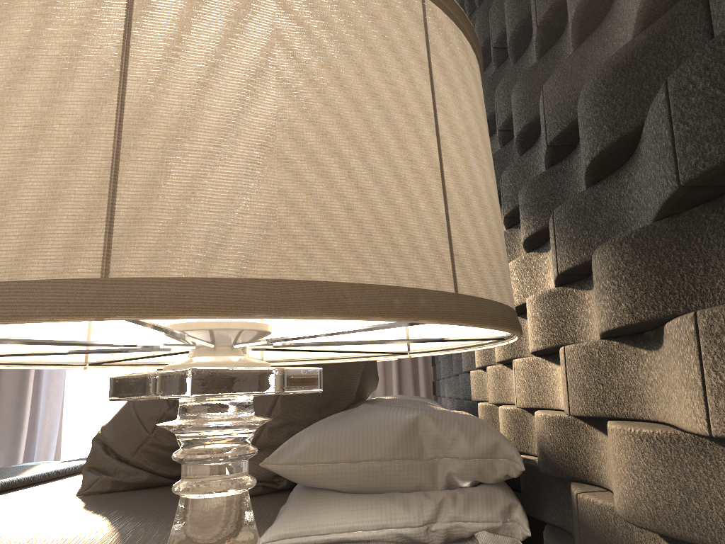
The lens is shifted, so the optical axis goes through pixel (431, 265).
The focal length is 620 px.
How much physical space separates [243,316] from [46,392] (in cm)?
441

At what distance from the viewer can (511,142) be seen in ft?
4.65

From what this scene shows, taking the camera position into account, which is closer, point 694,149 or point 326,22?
point 326,22

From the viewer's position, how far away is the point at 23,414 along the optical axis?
12.5 ft

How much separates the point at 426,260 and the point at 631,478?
43 cm

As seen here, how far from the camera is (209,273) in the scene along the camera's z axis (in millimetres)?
270

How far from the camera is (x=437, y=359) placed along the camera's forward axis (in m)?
3.98

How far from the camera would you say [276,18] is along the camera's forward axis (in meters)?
0.32

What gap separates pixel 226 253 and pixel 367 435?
94 cm

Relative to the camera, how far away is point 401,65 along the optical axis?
1.17 ft

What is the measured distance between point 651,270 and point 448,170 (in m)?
0.33

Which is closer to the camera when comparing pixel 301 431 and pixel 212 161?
pixel 212 161

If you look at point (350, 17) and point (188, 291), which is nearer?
point (188, 291)

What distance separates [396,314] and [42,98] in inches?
7.4

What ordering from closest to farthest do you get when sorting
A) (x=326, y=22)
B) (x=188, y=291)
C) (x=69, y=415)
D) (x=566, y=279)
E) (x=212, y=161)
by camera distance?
(x=188, y=291), (x=212, y=161), (x=326, y=22), (x=566, y=279), (x=69, y=415)

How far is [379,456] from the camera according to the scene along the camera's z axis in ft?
3.72

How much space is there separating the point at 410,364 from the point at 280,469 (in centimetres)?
337

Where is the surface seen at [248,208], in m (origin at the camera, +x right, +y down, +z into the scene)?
(-0.08, -0.03, 0.28)

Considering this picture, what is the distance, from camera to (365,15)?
348 mm

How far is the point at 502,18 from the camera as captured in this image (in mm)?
1345

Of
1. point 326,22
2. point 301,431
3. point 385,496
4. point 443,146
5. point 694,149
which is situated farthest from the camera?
point 301,431

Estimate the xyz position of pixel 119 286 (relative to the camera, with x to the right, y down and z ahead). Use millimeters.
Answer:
(-130, 9, 260)

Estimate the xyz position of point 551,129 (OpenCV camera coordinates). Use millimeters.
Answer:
(179, -202, 923)
